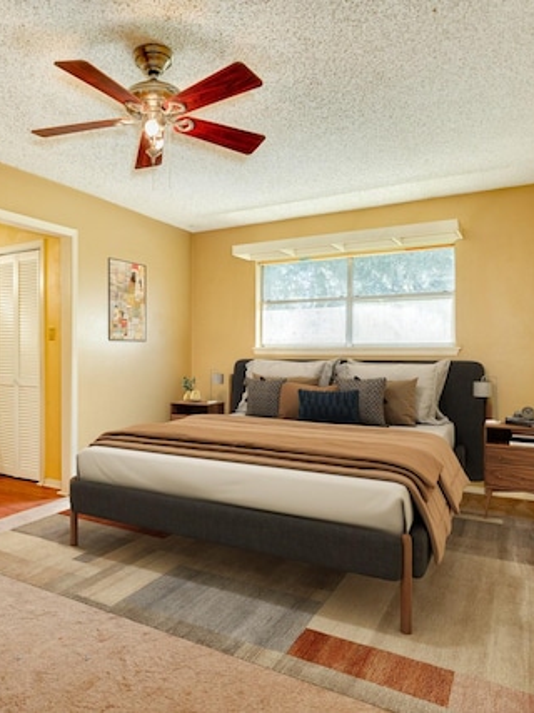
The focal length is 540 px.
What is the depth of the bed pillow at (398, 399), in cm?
416.4
